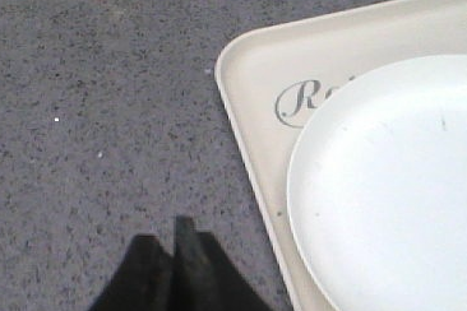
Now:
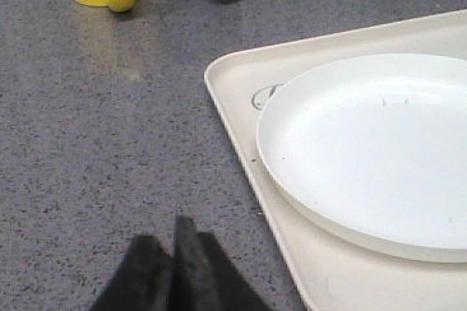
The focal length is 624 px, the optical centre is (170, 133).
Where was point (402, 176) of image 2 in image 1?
out of view
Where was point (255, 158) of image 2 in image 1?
[281, 211]
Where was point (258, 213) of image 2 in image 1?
[287, 306]
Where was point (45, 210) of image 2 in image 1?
[21, 289]
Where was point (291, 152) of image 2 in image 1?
[327, 206]
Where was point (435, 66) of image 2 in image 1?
out of view
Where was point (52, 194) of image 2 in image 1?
[30, 261]
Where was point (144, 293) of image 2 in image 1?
on the gripper
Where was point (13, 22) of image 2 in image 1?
out of view
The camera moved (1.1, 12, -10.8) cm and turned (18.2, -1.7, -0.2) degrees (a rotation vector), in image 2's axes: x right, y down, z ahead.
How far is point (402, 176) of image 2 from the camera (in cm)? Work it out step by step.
Match in image 1: out of view, so can't triangulate
Depth ≈ 36.2 cm
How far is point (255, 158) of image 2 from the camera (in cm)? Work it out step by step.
Match in image 1: (281, 211)
Lens distortion: small
With the camera's turn undone = (281, 211) rotated by (-18.2, 1.7, 0.2) degrees = (312, 430)
Shift in y = 430 − 158 = 272 px
Pixels from centre = 430 − 133 = 297 px
Depth = (focal length × move down − pixels from centre × move ahead) ÷ shift = (624 × 12 − 297 × (-10.8)) ÷ 272 = (7488 − (-3207.6)) ÷ 272 = 10695.6 ÷ 272 = 39.3 cm
